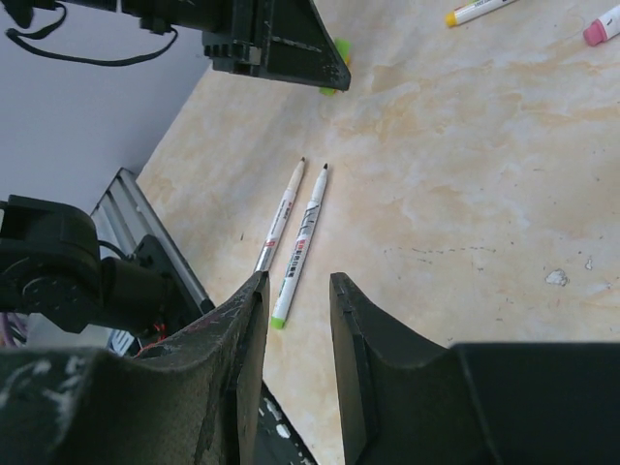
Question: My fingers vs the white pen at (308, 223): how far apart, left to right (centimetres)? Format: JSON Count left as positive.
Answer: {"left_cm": -0.3}

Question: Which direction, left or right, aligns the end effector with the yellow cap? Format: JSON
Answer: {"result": "right"}

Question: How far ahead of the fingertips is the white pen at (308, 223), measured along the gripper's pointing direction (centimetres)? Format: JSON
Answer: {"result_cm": 11.9}

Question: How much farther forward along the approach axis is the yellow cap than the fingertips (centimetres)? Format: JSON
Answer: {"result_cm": 21.9}

